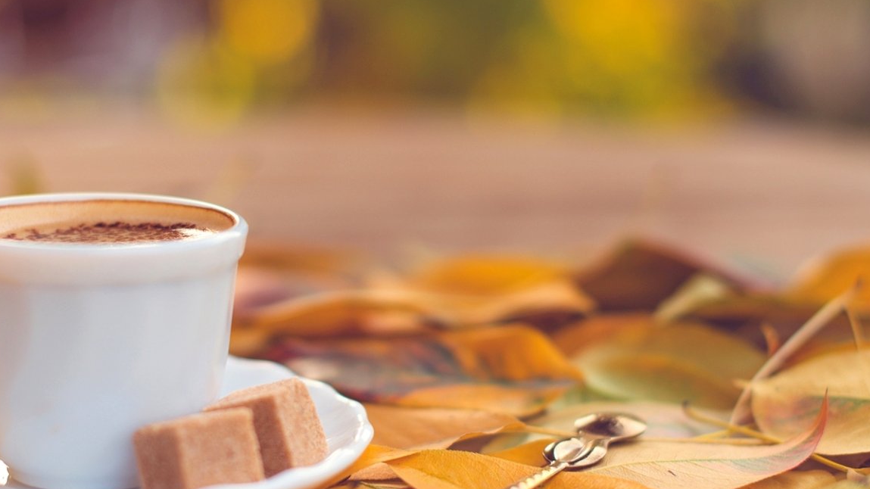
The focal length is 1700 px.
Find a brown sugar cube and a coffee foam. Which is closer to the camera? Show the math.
Brown sugar cube: at (198, 451), depth ~ 38.5 cm
Coffee foam: at (90, 217), depth ~ 46.6 cm
Comparison: 38.5 < 46.6
Closer: brown sugar cube
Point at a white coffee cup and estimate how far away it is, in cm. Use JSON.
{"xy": [76, 334], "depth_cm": 40.0}
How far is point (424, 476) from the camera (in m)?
0.40
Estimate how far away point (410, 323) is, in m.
0.52
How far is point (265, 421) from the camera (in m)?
0.40
